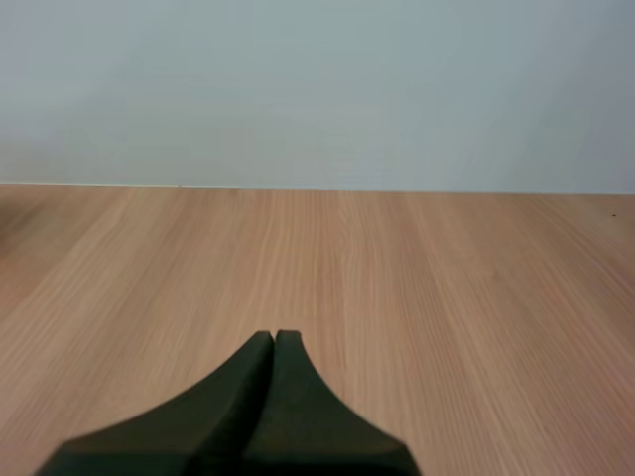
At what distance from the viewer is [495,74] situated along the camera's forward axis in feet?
1.340

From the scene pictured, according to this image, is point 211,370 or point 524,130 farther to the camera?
point 524,130

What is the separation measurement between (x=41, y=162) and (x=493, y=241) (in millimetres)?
543

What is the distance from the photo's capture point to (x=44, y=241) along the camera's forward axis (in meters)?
0.389

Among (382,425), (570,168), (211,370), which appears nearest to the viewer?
(382,425)

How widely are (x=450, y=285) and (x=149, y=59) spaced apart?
382 mm

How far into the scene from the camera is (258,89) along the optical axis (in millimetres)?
420

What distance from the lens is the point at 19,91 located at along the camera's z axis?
425 millimetres

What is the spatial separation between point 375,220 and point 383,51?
17.8cm

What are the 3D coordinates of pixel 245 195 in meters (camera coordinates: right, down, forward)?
(-0.091, -0.057, 0.472)

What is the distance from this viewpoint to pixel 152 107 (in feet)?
1.420

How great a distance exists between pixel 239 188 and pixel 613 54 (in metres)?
0.437

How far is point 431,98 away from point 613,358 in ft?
0.978

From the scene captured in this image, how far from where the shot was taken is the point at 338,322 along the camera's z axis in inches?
11.93

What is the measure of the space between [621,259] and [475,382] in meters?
0.237

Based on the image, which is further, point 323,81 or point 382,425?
point 323,81

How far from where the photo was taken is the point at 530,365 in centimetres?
27.1

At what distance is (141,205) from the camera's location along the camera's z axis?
451 mm

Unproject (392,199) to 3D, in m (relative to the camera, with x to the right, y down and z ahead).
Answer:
(0.088, -0.051, 0.469)

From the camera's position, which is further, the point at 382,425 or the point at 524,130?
the point at 524,130

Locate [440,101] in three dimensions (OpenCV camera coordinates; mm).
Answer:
(133, -156, 425)

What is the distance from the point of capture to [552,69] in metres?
0.405

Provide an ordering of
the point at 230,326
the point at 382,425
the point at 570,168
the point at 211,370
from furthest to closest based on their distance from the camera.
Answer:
the point at 570,168, the point at 230,326, the point at 211,370, the point at 382,425
